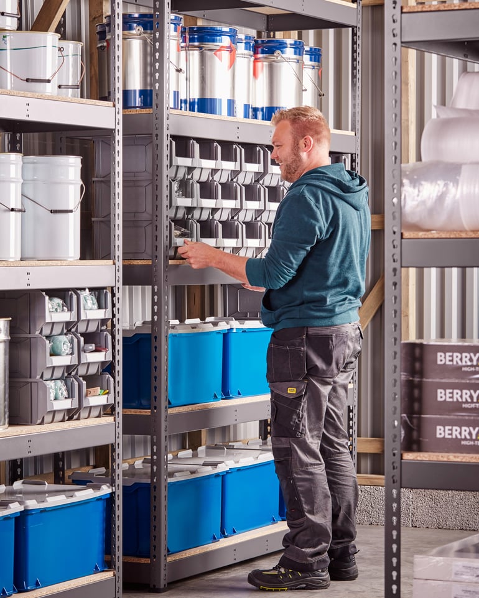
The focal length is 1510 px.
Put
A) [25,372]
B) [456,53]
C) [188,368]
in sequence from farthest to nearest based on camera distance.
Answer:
[188,368], [25,372], [456,53]

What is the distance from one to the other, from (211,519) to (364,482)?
2502mm

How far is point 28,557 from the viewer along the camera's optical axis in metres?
6.53

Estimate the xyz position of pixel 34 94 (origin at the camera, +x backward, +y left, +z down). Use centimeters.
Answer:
(-641, 87, -87)

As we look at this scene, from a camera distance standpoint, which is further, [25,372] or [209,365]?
[209,365]

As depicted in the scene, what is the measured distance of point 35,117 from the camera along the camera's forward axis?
252 inches

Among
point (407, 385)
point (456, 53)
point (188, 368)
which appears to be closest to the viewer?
point (407, 385)

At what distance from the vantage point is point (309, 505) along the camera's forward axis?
24.7 ft

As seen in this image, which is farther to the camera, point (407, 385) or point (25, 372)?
point (25, 372)

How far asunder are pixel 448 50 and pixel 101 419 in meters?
2.61

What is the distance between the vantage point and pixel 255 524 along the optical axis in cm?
870

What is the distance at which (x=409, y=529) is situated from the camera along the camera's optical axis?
10161mm

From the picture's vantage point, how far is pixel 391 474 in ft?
15.0

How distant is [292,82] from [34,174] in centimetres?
257

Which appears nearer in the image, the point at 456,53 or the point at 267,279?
the point at 456,53

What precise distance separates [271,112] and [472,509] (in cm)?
316

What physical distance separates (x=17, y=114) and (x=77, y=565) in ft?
6.87

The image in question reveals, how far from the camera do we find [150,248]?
7753mm

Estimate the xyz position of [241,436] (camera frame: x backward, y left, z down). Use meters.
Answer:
(-10.55, -0.01, 0.96)

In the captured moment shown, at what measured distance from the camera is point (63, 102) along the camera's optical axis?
6.65m

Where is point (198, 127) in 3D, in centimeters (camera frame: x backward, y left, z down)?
(-795, 22, -91)

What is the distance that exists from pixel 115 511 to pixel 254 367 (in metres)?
1.81

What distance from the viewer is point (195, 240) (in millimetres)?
8119
